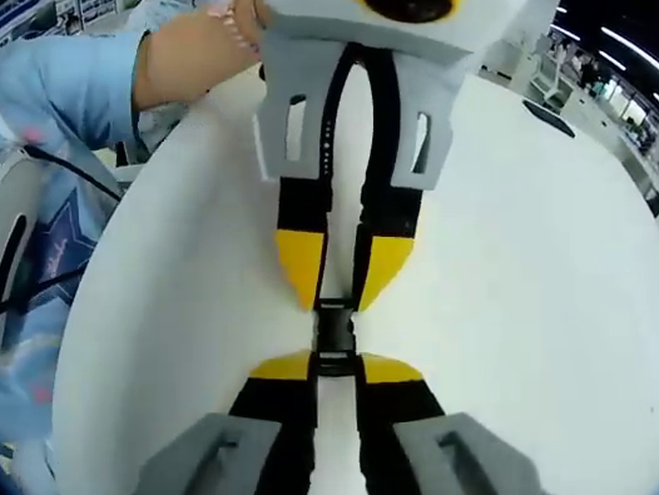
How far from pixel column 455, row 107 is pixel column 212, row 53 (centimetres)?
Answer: 29.7 centimetres
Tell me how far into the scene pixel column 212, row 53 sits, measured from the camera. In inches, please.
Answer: 6.7 inches
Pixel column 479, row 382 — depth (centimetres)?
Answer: 11.5 centimetres
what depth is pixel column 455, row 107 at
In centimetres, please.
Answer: 28.8 centimetres
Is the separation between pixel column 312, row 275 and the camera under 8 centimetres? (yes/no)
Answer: No
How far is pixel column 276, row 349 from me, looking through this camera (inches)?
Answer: 4.8 inches
